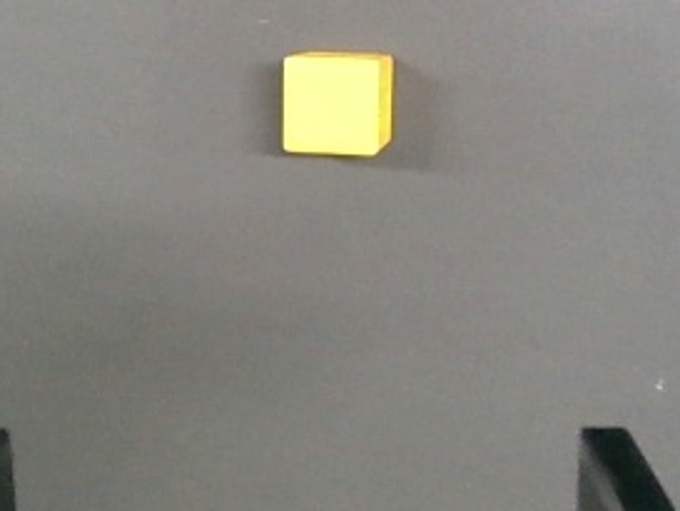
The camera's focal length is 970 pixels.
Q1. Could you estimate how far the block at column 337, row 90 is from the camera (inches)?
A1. 19.4 inches.

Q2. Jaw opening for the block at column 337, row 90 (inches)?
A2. 2.1 inches.

